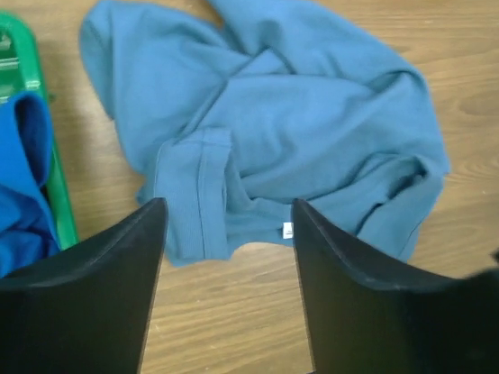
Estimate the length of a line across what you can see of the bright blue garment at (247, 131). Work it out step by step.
True size ~ 28.3 cm
Edge pixels: (135, 169), (420, 74)
Apparent size = sqrt((420 - 135)**2 + (169 - 74)**2) = 300 px
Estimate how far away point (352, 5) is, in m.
0.35
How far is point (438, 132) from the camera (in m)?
0.36
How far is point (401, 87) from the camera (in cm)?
33.3
